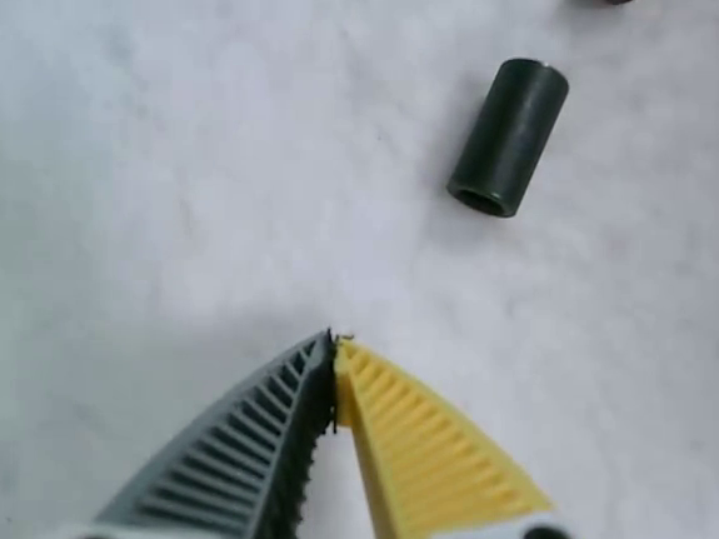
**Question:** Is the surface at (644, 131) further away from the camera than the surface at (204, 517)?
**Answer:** Yes

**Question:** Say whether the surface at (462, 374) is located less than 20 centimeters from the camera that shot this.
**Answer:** Yes

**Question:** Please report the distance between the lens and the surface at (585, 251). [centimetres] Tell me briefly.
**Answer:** About 14 centimeters.

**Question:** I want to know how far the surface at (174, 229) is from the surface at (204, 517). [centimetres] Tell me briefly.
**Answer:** Roughly 9 centimeters in a straight line.

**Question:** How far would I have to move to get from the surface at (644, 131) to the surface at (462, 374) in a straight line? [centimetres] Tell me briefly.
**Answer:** Roughly 7 centimeters.

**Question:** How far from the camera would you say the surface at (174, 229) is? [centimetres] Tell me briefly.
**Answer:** Maybe 15 centimeters.

